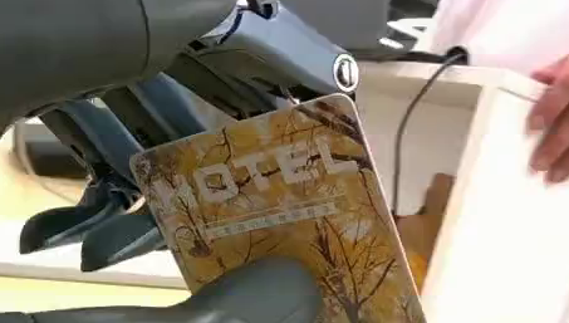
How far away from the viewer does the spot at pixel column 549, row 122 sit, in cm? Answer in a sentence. The distance from the camera to the spot at pixel column 549, row 122 is 47.7 centimeters.
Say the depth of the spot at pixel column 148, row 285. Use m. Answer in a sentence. From the viewpoint of this photo, the spot at pixel column 148, row 285 is 0.454 meters away.
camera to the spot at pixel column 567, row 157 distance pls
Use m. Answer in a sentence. The spot at pixel column 567, row 157 is at a depth of 0.492 meters.
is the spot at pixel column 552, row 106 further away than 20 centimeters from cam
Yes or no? yes
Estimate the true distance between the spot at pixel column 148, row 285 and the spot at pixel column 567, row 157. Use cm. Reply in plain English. Straight-line distance, the spot at pixel column 148, row 285 to the spot at pixel column 567, row 157: 39.0 centimeters.
